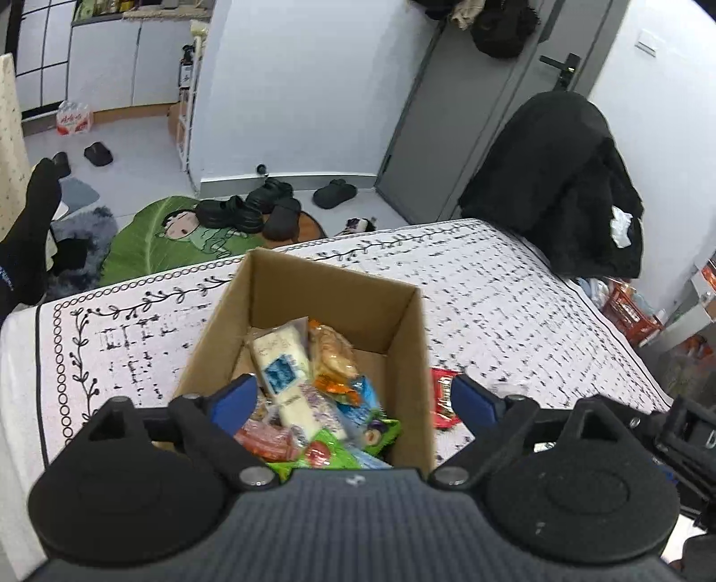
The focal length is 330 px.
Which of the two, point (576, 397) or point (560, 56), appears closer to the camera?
point (576, 397)

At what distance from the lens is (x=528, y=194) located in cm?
57.4

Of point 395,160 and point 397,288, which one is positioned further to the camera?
point 395,160

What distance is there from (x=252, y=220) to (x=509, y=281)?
89.6 cm

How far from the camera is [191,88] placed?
1.061m

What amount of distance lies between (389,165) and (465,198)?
0.902 m

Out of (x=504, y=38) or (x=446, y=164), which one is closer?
(x=504, y=38)

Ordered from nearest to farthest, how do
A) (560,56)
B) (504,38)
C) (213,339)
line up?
(213,339) < (560,56) < (504,38)

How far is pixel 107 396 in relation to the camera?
0.221m

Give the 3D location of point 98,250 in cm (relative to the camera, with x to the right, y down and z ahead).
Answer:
(-82.5, -15.5, 83.2)

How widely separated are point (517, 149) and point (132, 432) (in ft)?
2.477

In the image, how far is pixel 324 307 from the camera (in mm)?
298

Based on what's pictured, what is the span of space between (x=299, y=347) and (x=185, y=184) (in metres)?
1.291

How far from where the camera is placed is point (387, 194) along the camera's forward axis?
5.433 feet

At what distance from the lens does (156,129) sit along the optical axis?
1.550m

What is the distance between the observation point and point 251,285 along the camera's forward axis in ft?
0.948

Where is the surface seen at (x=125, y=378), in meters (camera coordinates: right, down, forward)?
(-0.205, 0.071, 0.240)

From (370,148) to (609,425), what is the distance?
5.377 feet

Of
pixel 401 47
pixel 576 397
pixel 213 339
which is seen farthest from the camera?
pixel 401 47

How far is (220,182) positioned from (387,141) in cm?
84.0

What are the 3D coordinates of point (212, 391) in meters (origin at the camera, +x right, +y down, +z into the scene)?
(-0.103, 0.067, 0.219)

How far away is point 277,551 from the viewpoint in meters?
0.040

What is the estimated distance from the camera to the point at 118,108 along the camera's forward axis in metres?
1.514
